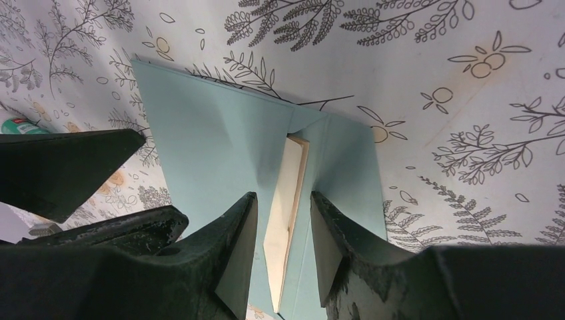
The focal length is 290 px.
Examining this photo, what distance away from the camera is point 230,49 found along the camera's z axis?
122mm

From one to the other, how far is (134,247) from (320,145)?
86 millimetres

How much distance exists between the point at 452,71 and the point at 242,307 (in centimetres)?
10.6

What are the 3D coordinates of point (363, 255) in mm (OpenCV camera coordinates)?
(19, 22, 70)

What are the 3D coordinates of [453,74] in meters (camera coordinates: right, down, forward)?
(0.054, -0.029, 0.092)

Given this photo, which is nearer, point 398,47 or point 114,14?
point 398,47

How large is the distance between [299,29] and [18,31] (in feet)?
0.639

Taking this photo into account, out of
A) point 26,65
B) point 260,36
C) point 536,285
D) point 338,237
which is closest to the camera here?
point 536,285

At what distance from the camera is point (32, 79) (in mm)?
210

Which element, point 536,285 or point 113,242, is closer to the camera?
point 536,285

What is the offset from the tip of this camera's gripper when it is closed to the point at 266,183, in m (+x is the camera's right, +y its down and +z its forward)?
(-0.010, -0.007, 0.013)

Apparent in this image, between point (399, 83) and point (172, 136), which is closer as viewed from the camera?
point (399, 83)

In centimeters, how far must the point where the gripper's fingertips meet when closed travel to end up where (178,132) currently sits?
7.5

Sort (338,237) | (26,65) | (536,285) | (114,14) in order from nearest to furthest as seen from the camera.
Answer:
(536,285) < (338,237) < (114,14) < (26,65)

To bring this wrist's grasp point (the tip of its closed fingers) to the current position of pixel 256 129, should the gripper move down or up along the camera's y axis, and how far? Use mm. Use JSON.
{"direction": "up", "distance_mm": 35}

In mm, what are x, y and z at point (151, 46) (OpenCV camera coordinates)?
(-66, -57, 141)

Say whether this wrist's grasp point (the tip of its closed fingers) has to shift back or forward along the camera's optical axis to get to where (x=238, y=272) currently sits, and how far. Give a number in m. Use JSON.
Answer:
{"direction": "back", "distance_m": 0.056}

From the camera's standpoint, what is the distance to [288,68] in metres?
0.115

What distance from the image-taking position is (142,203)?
0.250 m

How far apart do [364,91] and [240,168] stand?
0.277ft

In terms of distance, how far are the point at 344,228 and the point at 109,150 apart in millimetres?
158

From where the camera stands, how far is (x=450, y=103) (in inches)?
3.81

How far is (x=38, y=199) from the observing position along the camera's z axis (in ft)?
0.557

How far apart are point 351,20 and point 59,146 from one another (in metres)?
0.170

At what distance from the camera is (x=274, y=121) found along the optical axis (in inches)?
5.27

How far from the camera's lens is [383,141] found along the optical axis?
0.380ft

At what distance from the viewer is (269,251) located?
0.663 feet
